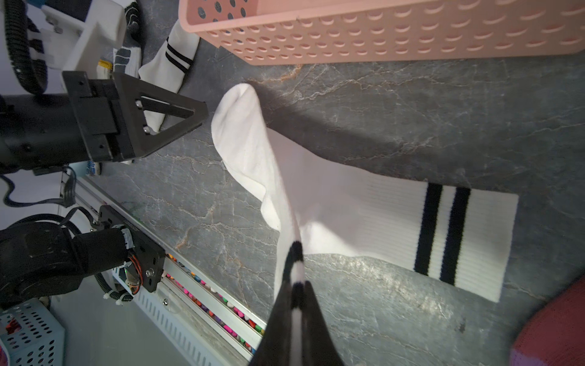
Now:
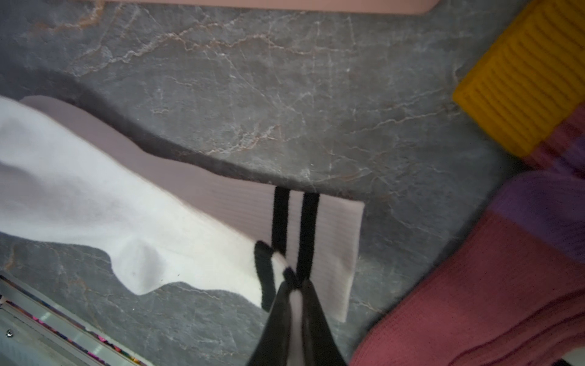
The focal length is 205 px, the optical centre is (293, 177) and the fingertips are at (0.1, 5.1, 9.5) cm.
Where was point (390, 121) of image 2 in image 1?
[545, 129]
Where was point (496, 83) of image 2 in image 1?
out of view
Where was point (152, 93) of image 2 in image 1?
[329, 118]
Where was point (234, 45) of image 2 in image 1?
[402, 84]
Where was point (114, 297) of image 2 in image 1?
[264, 274]
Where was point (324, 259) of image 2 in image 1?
[474, 245]
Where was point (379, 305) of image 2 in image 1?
[541, 292]
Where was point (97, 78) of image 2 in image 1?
[286, 110]
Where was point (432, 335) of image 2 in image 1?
out of view
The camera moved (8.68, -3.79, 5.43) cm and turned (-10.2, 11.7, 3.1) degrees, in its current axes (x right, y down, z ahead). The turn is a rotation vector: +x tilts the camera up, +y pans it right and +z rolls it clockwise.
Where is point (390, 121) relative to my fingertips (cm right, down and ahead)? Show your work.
Match in image 1: (545, 129)
Lens distortion: small
With the camera's turn undone = (545, 129) rotated by (10.2, -11.7, -3.1) degrees = (467, 91)
Shift in x = 467 − 390 = 77 px
Pixels from centre = 467 − 293 = 174 px
Depth = (focal length × move right − pixels from centre × move ahead) ÷ shift = (205 × 8.68 − 174 × 5.43) ÷ 77 = (1779.4 − 944.82) ÷ 77 = 834.58 ÷ 77 = 10.8 cm
Right of the camera ≈ 5.1 cm
Down from the camera ≈ -2.8 cm
Offset = (right, down, depth) − fingertips = (5.1, -2.8, 10.8) − (0.1, 5.1, 9.5) = (5.0, -7.9, 1.3) cm
Is that point where the fingertips would close? no
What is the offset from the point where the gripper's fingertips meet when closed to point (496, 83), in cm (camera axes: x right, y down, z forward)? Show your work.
Match in image 1: out of view, so can't triangulate
Estimated depth ≈ 8.9 cm
Right of the camera ≈ 8.8 cm
Down from the camera ≈ -3.8 cm
Offset = (right, down, depth) − fingertips = (8.8, -3.8, 8.9) − (0.1, 5.1, 9.5) = (8.7, -8.9, -0.6) cm
Is that point where the fingertips would close? no
